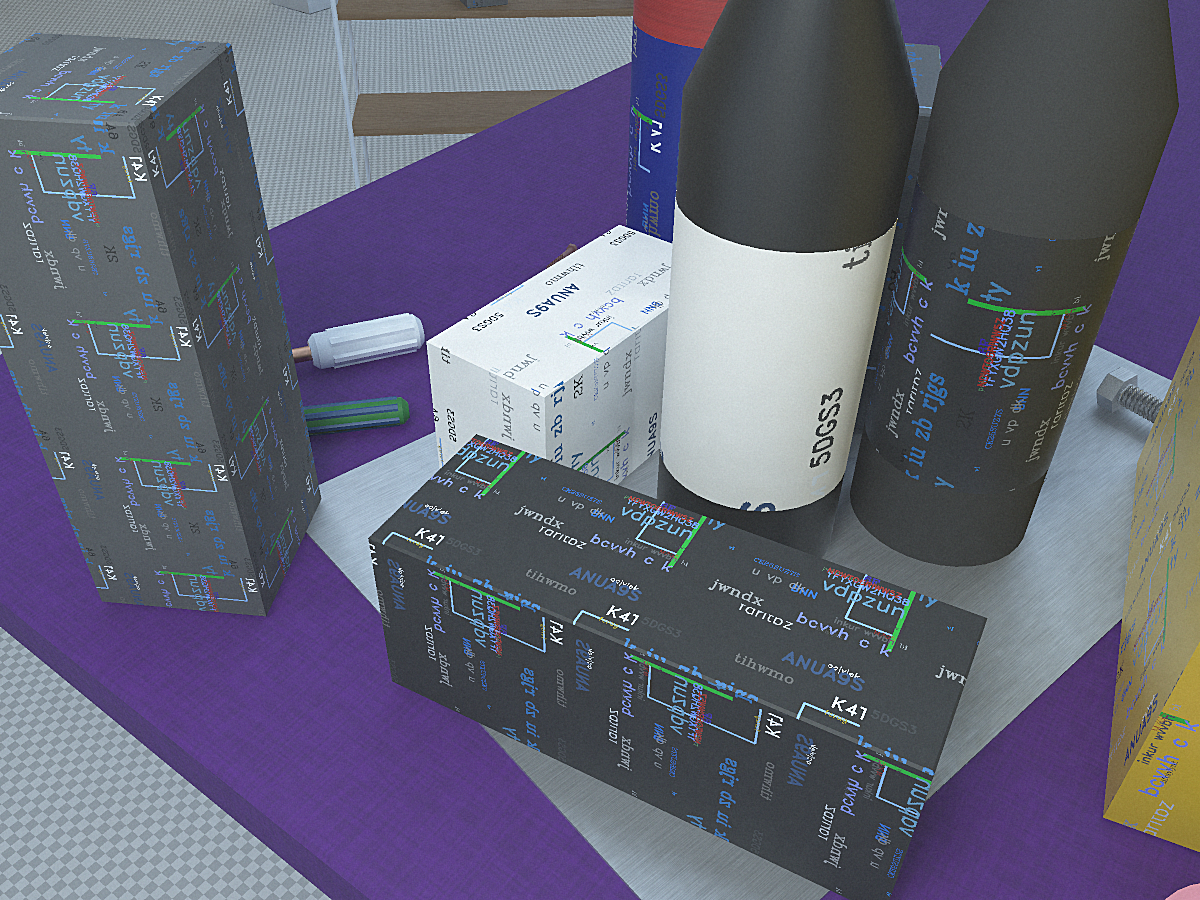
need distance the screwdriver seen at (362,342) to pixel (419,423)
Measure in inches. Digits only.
2.4

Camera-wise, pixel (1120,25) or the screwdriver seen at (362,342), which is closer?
pixel (1120,25)

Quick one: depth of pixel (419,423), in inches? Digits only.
20.2

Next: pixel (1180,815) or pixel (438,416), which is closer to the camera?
pixel (1180,815)

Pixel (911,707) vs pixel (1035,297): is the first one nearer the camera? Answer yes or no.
yes

